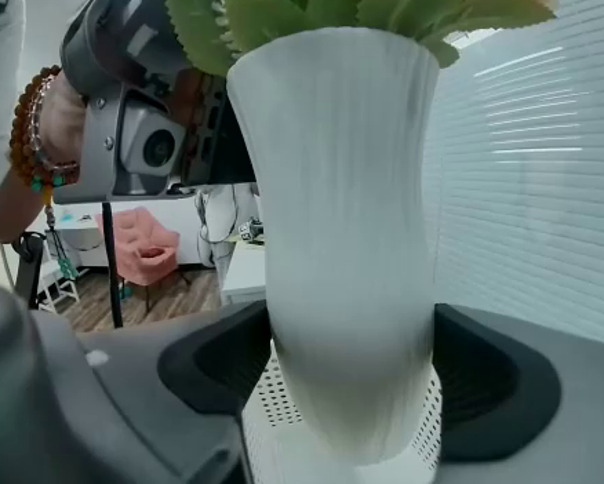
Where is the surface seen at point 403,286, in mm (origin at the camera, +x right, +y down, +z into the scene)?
(32, 15, 63)

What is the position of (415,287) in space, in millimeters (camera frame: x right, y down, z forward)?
(38, 17, 64)

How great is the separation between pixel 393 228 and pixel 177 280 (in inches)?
115.84

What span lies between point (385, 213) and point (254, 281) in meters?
0.840

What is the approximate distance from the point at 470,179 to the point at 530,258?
0.751 ft

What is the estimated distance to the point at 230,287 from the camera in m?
0.817

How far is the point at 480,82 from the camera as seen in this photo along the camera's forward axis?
0.272 metres

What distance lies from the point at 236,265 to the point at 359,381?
0.982m

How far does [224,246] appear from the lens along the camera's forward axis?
4.958 ft

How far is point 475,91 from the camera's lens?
29.5 cm

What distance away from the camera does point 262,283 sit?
83.8 cm

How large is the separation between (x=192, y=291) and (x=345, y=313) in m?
2.559

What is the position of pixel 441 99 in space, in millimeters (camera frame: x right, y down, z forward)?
(362, -380, 392)

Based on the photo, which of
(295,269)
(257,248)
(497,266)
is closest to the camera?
(295,269)

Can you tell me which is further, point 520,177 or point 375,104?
point 520,177

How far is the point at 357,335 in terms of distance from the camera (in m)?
0.064

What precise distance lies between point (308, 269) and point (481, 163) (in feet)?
1.690

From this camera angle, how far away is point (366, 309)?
62 millimetres

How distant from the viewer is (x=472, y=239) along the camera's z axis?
0.401 meters

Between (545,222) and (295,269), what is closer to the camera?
(295,269)

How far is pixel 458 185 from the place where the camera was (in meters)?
0.411

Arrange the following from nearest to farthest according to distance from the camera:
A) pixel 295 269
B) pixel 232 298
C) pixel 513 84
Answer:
1. pixel 295 269
2. pixel 513 84
3. pixel 232 298

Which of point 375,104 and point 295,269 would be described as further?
point 295,269
